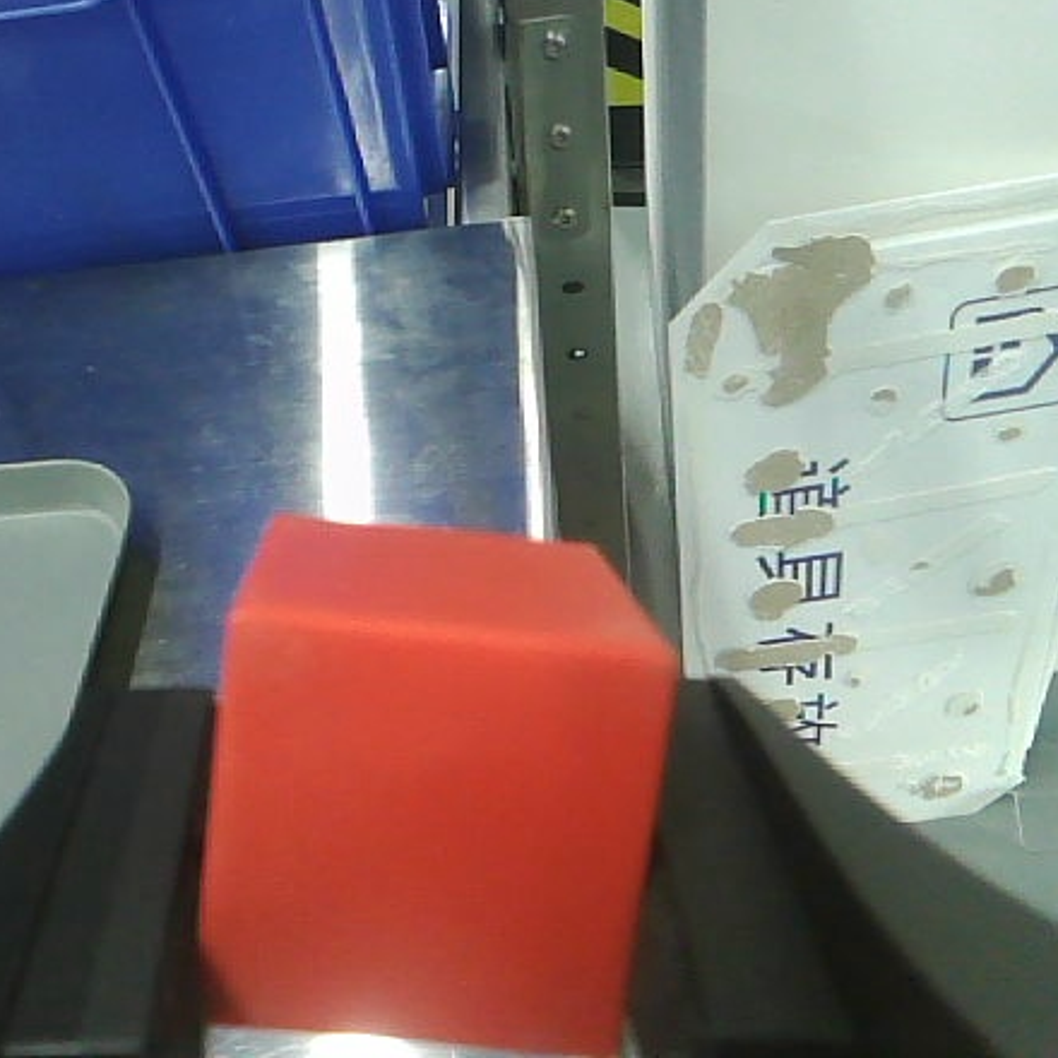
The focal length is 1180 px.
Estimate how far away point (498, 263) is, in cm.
49.8
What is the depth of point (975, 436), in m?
0.85
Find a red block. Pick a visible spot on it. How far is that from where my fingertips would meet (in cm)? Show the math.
Where the fingertips would meet: at (405, 730), depth ~ 12.0 cm
Red block: at (448, 698), depth ~ 9.0 cm
Ahead = object depth - fingertip depth = 9.0 - 12.0 = -3.0 cm
Right of the fingertips ~ 0.3 cm
Down from the fingertips ~ -1.0 cm
Straight-line distance = sqrt(ahead**2 + right**2 + down**2) = sqrt((-3.0)**2 + 0.3**2 + (-1.0)**2) = 3.2 cm
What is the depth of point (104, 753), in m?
0.10
